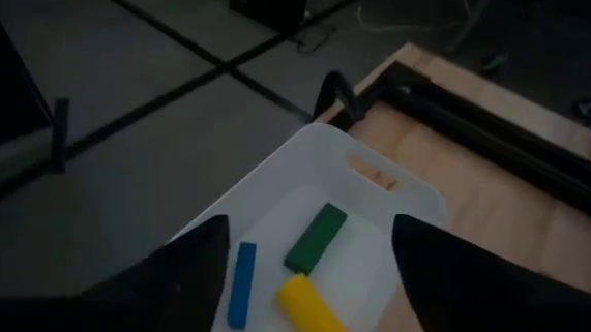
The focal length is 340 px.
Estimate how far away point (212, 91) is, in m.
1.790
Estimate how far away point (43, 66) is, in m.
1.739
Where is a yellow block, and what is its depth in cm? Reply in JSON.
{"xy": [313, 314], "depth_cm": 24.8}
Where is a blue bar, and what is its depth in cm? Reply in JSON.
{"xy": [242, 284], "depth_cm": 26.5}
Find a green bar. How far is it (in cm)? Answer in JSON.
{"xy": [316, 238], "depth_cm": 30.7}
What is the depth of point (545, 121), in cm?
49.1
